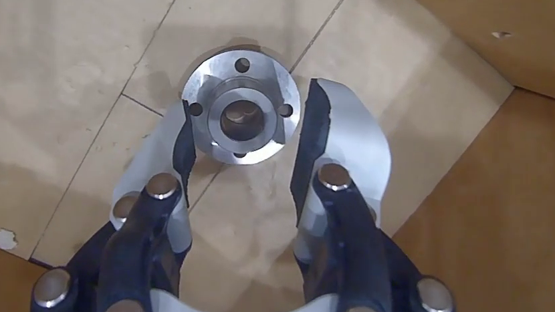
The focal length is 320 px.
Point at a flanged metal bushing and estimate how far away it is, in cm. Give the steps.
Pixel: (241, 97)
Edge pixels: (227, 50), (259, 161)
Size in the image = √((259 - 227)² + (161 - 50)²) = 116 px
True size ≈ 5.3 cm
Depth = focal length × true size / size in the image = 320 × 5.3 / 116 = 14.6 cm
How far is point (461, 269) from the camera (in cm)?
14.7
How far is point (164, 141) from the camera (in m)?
0.11
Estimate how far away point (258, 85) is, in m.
0.14
